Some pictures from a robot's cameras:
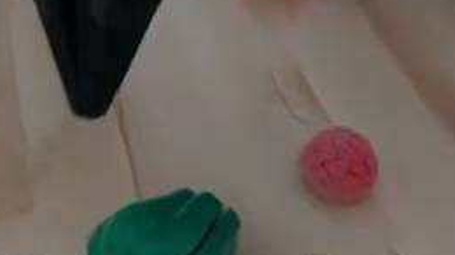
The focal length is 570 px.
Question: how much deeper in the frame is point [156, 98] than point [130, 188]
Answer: by 3.7 centimeters

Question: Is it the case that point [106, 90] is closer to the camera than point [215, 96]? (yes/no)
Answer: yes

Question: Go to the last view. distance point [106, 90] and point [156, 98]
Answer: Straight line: 7.7 centimeters.

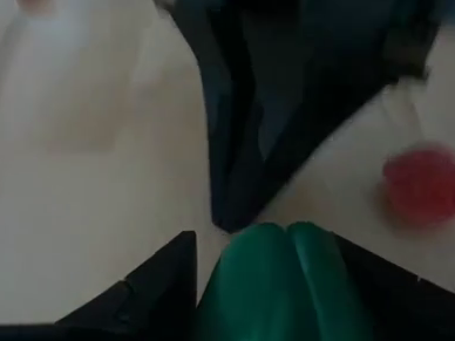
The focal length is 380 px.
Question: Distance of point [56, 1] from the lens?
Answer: It's 26.1 centimeters away.

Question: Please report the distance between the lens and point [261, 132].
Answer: Somewhere near 11.4 centimeters.

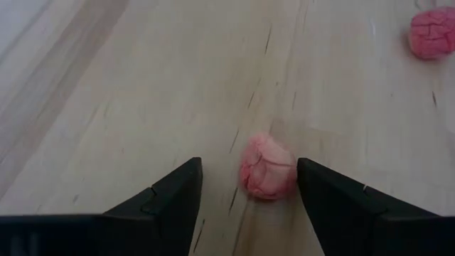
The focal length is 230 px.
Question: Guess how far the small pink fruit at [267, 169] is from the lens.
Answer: 10.0 centimeters.

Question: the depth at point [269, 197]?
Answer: Roughly 10.1 centimeters.

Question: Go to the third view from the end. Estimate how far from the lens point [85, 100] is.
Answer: Roughly 20.3 centimeters.

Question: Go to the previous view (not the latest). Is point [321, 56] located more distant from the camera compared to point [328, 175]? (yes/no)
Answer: no

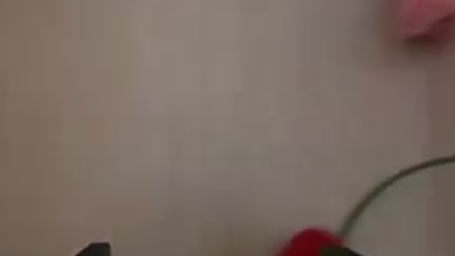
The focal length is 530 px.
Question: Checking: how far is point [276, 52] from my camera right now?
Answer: That's 14.4 centimeters.

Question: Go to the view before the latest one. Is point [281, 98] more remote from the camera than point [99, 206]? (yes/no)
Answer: yes

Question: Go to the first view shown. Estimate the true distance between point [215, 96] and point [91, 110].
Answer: roughly 8.5 centimeters

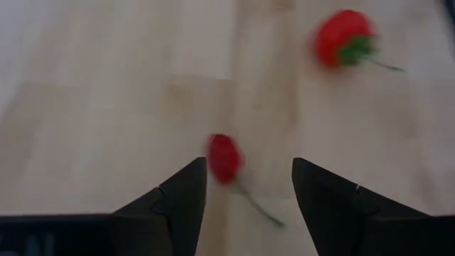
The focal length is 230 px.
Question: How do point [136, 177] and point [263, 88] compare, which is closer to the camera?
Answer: Point [136, 177] is nearer the lens.

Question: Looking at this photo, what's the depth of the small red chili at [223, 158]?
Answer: The camera is 13.5 centimeters from the small red chili at [223, 158].

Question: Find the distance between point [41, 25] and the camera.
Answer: It's about 16.2 centimeters away.

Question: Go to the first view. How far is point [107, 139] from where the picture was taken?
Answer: Maybe 26.4 centimeters.

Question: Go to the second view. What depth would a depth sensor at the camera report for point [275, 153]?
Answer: About 11.6 centimeters.

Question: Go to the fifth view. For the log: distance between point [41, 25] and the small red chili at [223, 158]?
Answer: Just about 16.1 centimeters.

